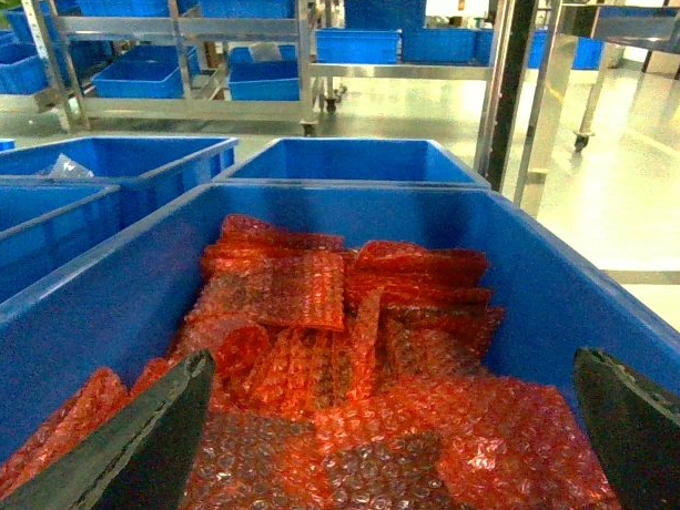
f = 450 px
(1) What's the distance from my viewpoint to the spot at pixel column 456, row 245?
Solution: 21.7 in
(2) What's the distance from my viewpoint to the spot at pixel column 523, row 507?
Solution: 8.0 in
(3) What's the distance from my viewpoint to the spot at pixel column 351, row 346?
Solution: 14.3 in
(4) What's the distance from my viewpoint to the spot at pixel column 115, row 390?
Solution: 10.9 in
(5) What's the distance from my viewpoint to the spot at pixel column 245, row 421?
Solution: 10.2 in
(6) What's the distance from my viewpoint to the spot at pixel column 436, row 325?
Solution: 16.6 in
